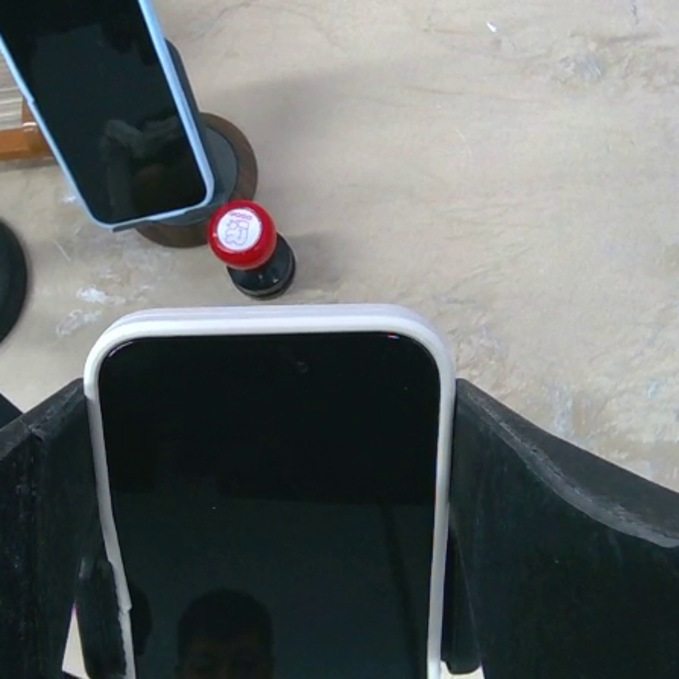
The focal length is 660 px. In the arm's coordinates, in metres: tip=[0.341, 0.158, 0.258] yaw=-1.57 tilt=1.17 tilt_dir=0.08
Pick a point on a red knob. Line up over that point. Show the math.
Red knob: pixel (242, 230)
Going straight down, the gripper lands at: (272, 392)
Gap right in the picture: about -0.049 m
Gap up in the picture: about 0.112 m
Picture right, in the arm's axes = (cos(yaw), sin(yaw)) = (cos(-1.57), sin(-1.57)) = (0.001, -1.000)
Picture up, in the arm's axes = (-sin(yaw), cos(yaw)) = (1.000, 0.001)
Move = gap right * picture right + gap up * picture up = -0.049 * (0.001, -1.000) + 0.112 * (1.000, 0.001) = (0.112, 0.049) m
Goal = tip + move = (0.341, 0.158) + (0.112, 0.049) = (0.453, 0.207) m
Distance to move = sqrt(0.112^2 + 0.049^2) = 0.122 m
Lined up to begin with (within 0.02 m)? 0.122 >= 0.02, so no
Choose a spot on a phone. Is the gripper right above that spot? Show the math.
Phone: pixel (64, 2)
Going straight down, the gripper lands at: (272, 392)
Gap right in the picture: about -0.114 m
Gap up in the picture: about 0.196 m
Picture right, in the arm's axes = (cos(yaw), sin(yaw)) = (cos(-1.57), sin(-1.57)) = (0.001, -1.000)
Picture up, in the arm's axes = (-sin(yaw), cos(yaw)) = (1.000, 0.001)
Move = gap right * picture right + gap up * picture up = -0.114 * (0.001, -1.000) + 0.196 * (1.000, 0.001) = (0.196, 0.114) m
Goal = tip + move = (0.341, 0.158) + (0.196, 0.114) = (0.537, 0.272) m
Distance to move = sqrt(0.196^2 + 0.114^2) = 0.227 m
Lined up (within 0.02 m)? 0.227 >= 0.02, so no
